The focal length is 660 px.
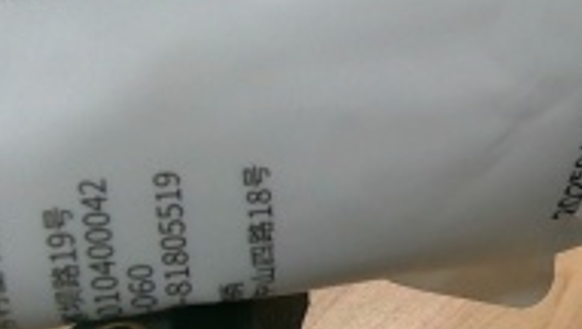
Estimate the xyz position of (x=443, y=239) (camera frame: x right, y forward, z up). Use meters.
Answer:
(0.015, 0.062, -0.007)

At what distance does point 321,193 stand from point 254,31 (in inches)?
0.57

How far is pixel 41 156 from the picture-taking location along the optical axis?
0.054m

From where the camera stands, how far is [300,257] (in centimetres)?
6.0

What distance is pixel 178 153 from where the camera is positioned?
0.181ft

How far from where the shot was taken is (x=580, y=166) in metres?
0.061

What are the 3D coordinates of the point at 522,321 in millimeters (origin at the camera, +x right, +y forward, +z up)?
(71, 193, -48)

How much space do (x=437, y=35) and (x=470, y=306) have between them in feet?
0.527

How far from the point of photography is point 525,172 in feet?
0.196

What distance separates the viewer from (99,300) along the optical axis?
0.195ft

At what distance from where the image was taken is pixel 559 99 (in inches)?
2.25

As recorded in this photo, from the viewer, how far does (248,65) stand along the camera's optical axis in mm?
54

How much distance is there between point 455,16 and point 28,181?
0.119ft

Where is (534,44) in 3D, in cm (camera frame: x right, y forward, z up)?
(2.1, 5.6, 1.1)

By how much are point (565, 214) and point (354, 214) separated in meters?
0.023

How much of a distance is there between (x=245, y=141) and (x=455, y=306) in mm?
161

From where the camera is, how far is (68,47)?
0.055 meters
